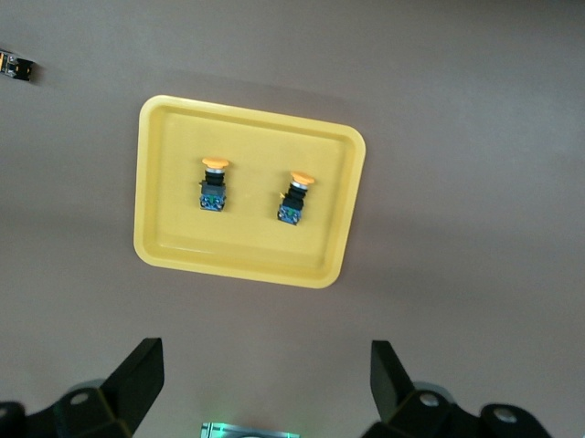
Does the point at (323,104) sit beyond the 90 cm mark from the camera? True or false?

false

